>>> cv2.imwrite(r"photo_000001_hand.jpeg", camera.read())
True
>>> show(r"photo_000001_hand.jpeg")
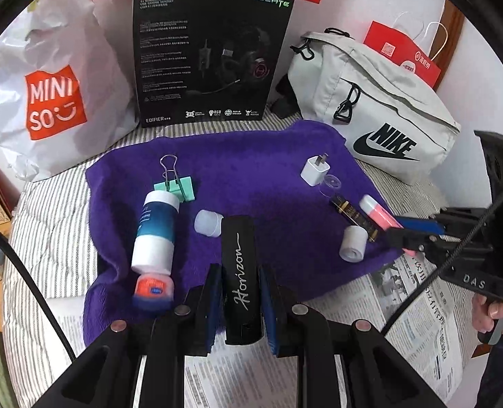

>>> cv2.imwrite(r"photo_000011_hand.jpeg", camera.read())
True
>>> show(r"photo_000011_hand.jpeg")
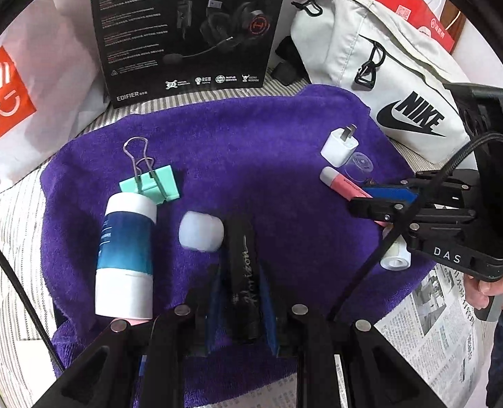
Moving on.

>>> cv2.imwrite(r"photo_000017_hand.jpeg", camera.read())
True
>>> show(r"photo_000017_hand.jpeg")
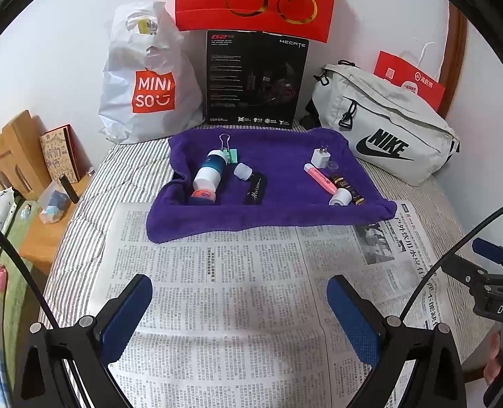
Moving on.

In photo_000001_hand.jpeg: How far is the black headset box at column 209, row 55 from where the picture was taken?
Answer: 23 centimeters
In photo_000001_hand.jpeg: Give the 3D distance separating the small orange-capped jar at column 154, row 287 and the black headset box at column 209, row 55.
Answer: 29 centimeters
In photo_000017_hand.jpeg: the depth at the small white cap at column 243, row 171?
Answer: 33 centimeters
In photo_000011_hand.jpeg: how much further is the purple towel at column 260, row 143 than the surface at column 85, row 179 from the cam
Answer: 7 centimeters
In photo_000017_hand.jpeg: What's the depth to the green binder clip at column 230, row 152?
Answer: 37 centimeters
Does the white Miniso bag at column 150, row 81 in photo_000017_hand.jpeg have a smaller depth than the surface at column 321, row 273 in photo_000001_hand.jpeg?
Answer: No
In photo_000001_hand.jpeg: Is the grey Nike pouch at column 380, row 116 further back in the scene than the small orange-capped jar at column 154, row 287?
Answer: Yes
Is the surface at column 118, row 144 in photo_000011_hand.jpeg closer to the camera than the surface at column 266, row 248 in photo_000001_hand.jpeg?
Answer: Yes
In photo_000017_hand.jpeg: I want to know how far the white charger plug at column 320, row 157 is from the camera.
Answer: 37 centimeters
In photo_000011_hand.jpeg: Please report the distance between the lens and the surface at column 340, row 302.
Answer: 13 centimeters
